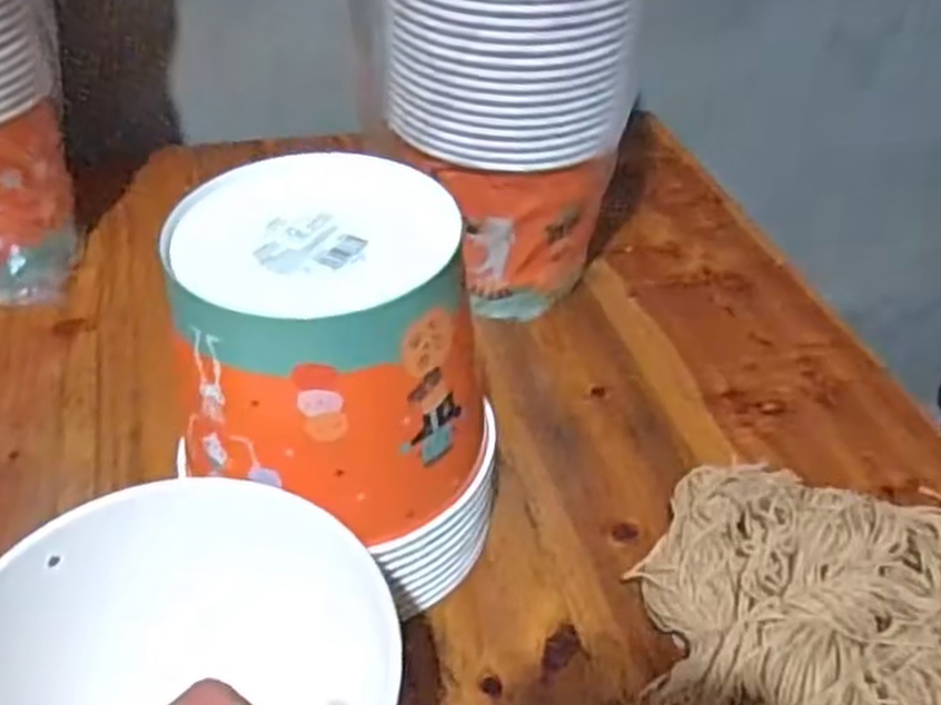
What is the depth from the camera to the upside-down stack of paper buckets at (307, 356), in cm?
45.3
